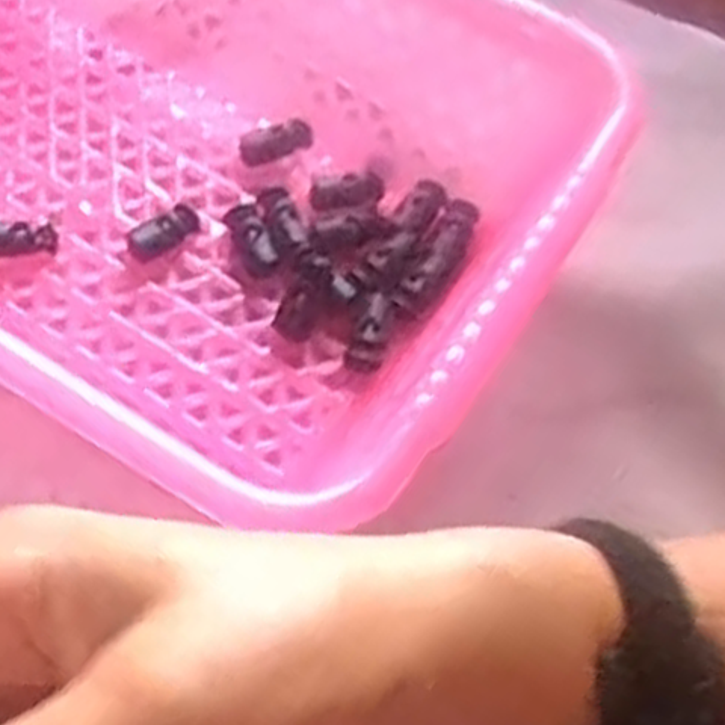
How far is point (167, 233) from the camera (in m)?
0.42
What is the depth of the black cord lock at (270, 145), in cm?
45.3
